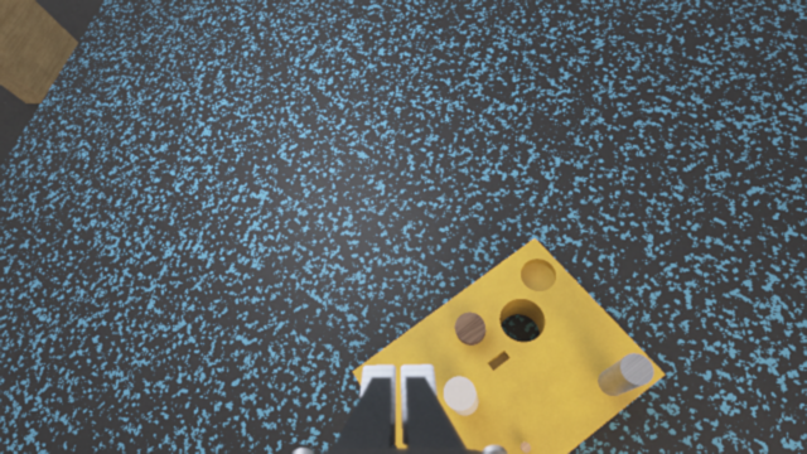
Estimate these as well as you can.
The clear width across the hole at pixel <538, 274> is 28 millimeters.
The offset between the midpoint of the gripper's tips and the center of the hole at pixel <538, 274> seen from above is 130 millimeters.
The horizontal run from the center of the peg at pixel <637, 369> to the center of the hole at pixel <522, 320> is 75 millimeters.
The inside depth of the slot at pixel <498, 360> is 8 millimeters.
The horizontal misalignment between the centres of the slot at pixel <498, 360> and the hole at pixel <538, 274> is 77 millimeters.
